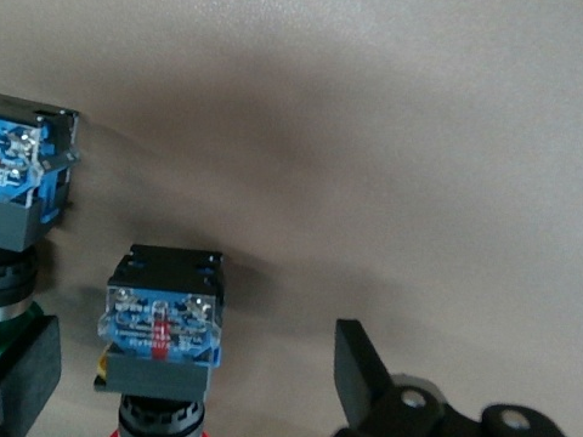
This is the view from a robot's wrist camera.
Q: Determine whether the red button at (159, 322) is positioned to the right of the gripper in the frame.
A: No.
